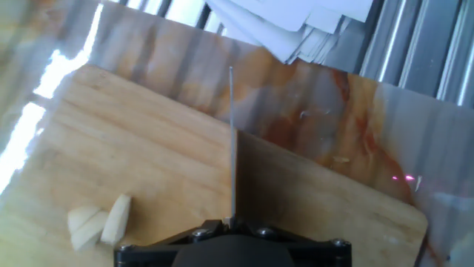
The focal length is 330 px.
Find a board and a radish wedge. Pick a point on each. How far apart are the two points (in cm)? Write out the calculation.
Board: at (297, 196), depth: about 28.7 cm
Radish wedge: at (115, 225), depth: about 25.6 cm
Gap in the image plane: about 14.4 cm
Depth gap = 28.7 - 25.6 = 3.1 cm
Distance = sqrt(gap in the image plane^2 + depth gap^2) = sqrt(14.4^2 + 3.1^2) = 14.7 cm
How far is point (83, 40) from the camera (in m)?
0.320
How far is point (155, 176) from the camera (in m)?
0.285
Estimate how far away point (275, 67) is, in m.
0.321
